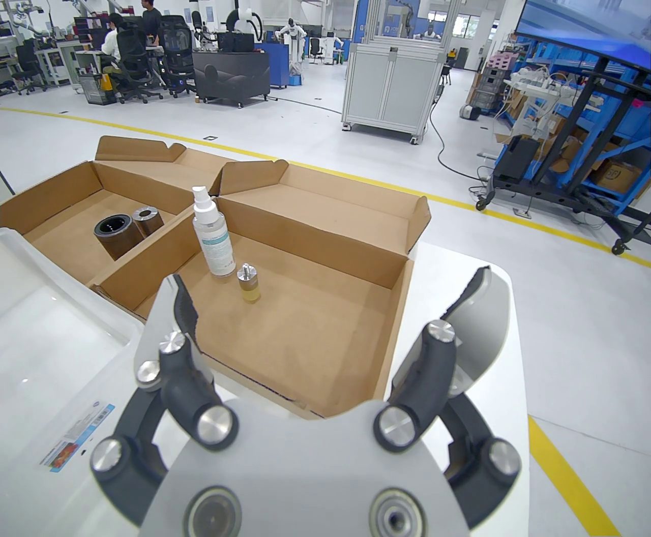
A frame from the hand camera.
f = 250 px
**Question:** What's the depth of the point at (169, 91) in this frame?
**Answer:** 3.97 meters

**Question:** Tell which is farther away: the point at (398, 485) or the point at (441, 16).
**Answer:** The point at (441, 16)

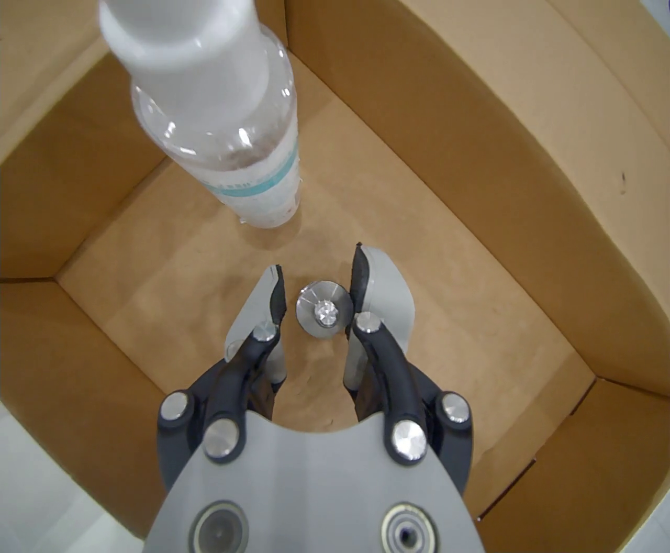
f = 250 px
**Question:** What's the depth of the point at (547, 430) in this frame?
**Answer:** 0.16 meters

**Question:** Tell which is farther away: the point at (103, 151) or the point at (69, 309).
**Answer:** The point at (69, 309)

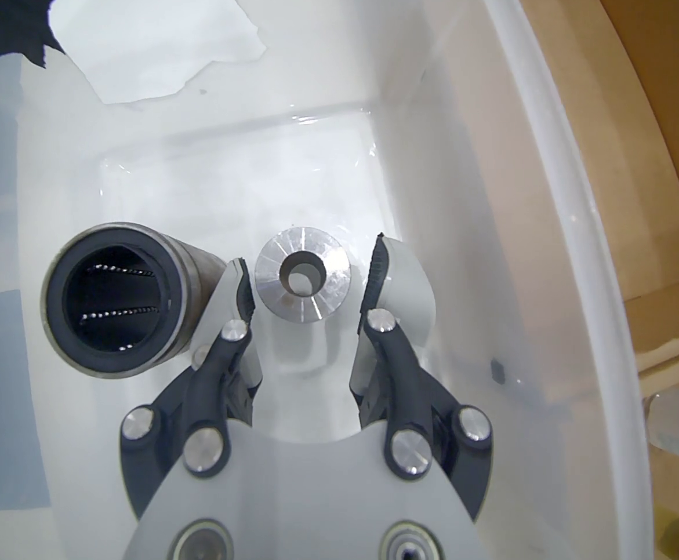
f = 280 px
**Question:** What's the depth of the point at (148, 128) in this frame?
**Answer:** 0.14 meters

**Question:** Tell which is farther away: the point at (331, 75) or the point at (320, 126).
**Answer:** The point at (320, 126)

